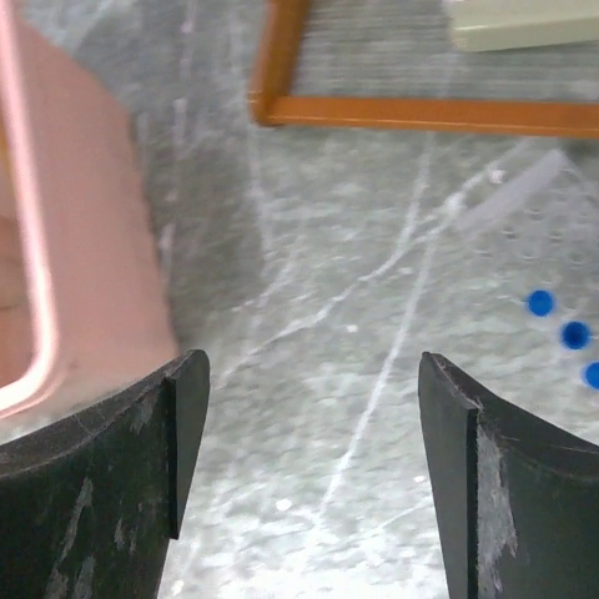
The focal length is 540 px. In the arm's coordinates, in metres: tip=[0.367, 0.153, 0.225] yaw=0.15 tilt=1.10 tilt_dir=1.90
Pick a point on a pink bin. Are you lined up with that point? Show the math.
Pink bin: at (43, 356)
Spot straight below the gripper: (440, 388)
Gap right in the picture ≈ -0.181 m
Gap up in the picture ≈ 0.014 m
Picture right, in the arm's axes = (cos(yaw), sin(yaw)) = (cos(0.15), sin(0.15)) = (0.989, 0.149)
Picture up, in the arm's axes = (-sin(yaw), cos(yaw)) = (-0.149, 0.989)
Move = gap right × picture right + gap up × picture up = -0.181 × (0.989, 0.149) + 0.014 × (-0.149, 0.989) = (-0.181, -0.013) m
New position = tip + move = (0.367, 0.153) + (-0.181, -0.013) = (0.186, 0.140) m
Length of the move = √((-0.181)² + (-0.013)²) = 0.181 m
Lined up (within 0.02 m)? 0.181 ≥ 0.02, so no
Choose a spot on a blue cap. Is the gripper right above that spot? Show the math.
Blue cap: at (598, 374)
Spot straight below the gripper: (440, 388)
Gap right in the picture ≈ 0.094 m
Gap up in the picture ≈ 0.006 m
Picture right, in the arm's axes = (cos(yaw), sin(yaw)) = (cos(0.15), sin(0.15)) = (0.989, 0.149)
Picture up, in the arm's axes = (-sin(yaw), cos(yaw)) = (-0.149, 0.989)
Move = gap right × picture right + gap up × picture up = 0.094 × (0.989, 0.149) + 0.006 × (-0.149, 0.989) = (0.092, 0.020) m
New position = tip + move = (0.367, 0.153) + (0.092, 0.020) = (0.459, 0.173) m
Length of the move = √(0.092² + 0.020²) = 0.094 m
Lined up (within 0.02 m)? 0.094 ≥ 0.02, so no
